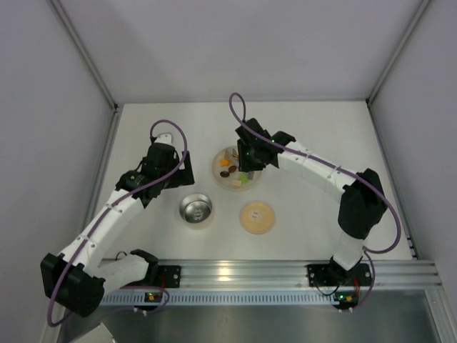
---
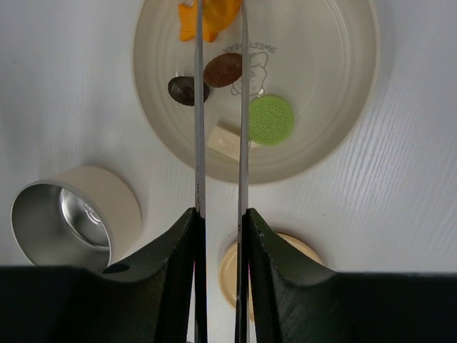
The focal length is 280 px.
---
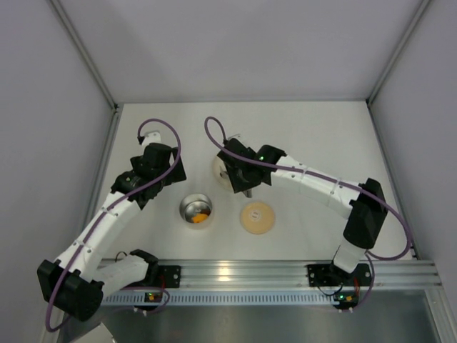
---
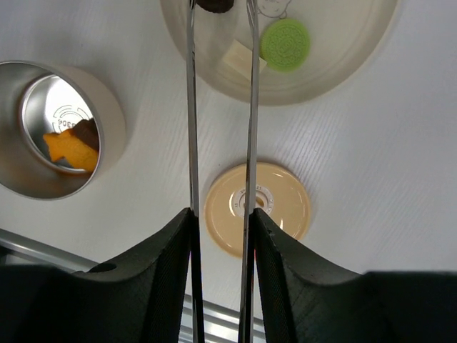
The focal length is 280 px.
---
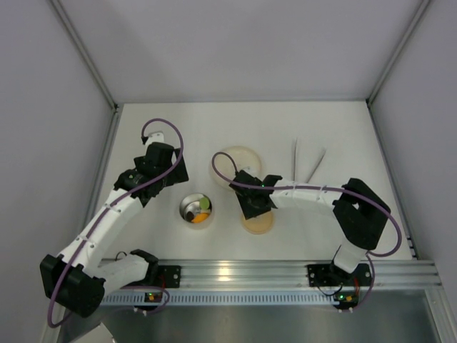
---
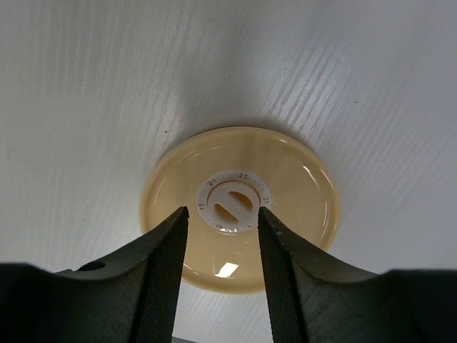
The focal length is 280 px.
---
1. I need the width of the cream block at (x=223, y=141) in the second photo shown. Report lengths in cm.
Edge to edge, the cream block at (x=223, y=141) in the second photo shown spans 2.1 cm.
